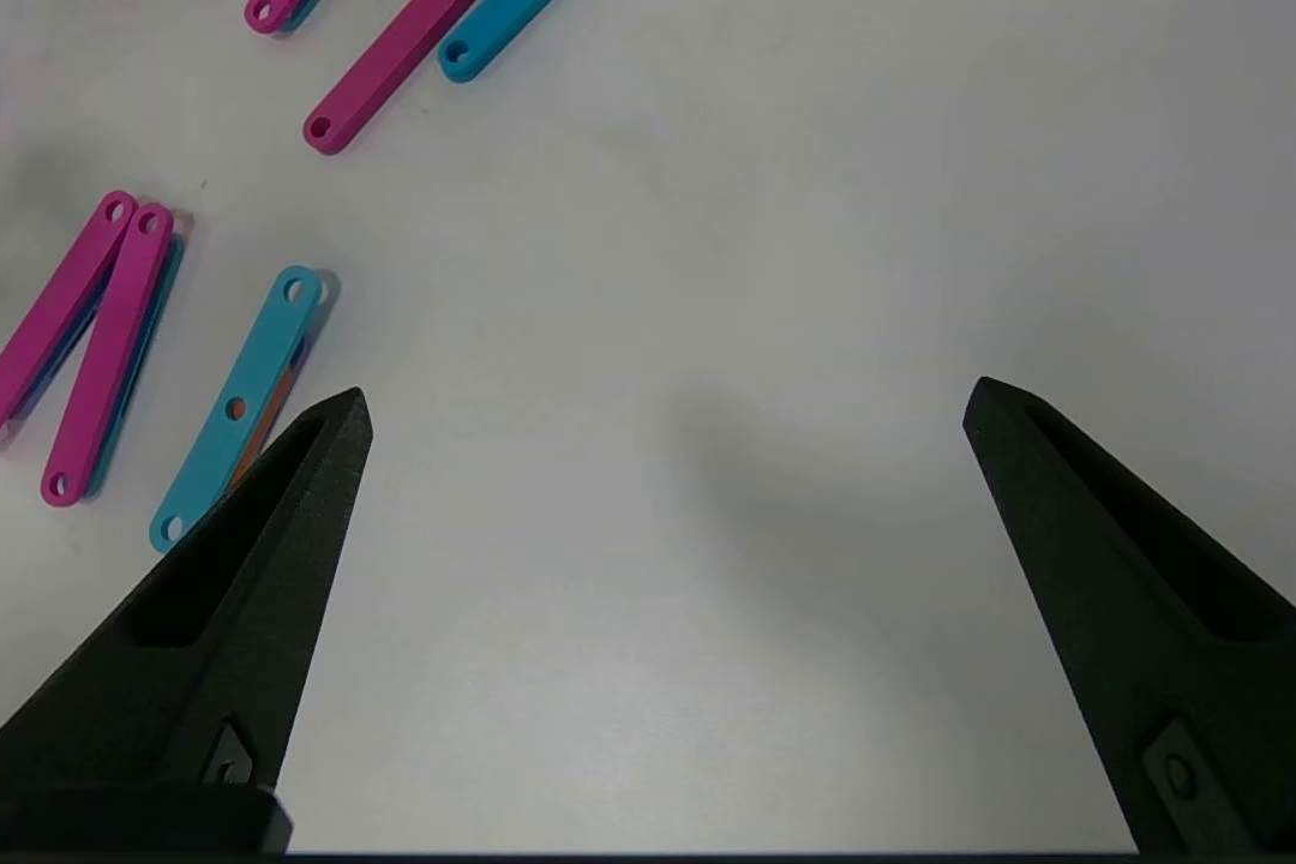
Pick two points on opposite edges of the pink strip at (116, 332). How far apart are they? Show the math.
True span ≈ 12.8 cm
Endpoints: (58, 506), (159, 205)
Apparent span = sqrt((159 - 58)^2 + (506 - 205)^2) = 317 px
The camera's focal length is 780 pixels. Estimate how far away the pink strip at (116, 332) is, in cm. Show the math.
Depth = focal length * true span / apparent span = 780 * 12.8 / 317 = 31.5 cm
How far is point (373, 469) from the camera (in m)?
0.285
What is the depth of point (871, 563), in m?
0.236
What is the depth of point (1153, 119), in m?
0.241
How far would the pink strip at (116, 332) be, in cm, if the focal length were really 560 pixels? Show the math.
Depth = focal length * true span / apparent span = 560 * 12.8 / 317 = 22.6 cm
